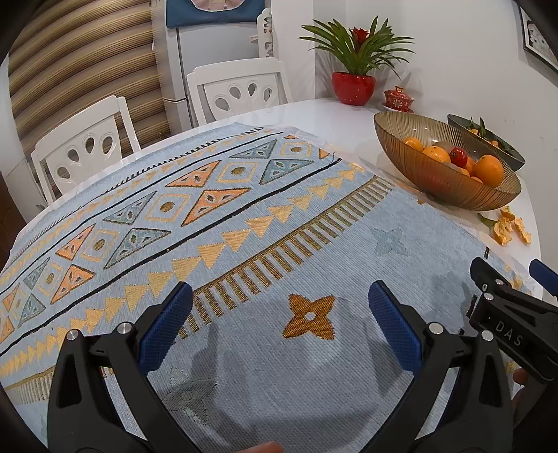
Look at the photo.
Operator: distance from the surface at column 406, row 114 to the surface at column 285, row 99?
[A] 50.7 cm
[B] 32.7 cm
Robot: [A] 50.7 cm
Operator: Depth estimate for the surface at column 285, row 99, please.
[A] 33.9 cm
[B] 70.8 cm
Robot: [B] 70.8 cm
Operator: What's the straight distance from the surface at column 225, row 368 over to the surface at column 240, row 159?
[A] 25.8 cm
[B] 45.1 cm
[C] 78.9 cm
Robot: [A] 25.8 cm
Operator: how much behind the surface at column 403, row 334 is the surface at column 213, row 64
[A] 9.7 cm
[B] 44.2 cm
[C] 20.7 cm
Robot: [B] 44.2 cm
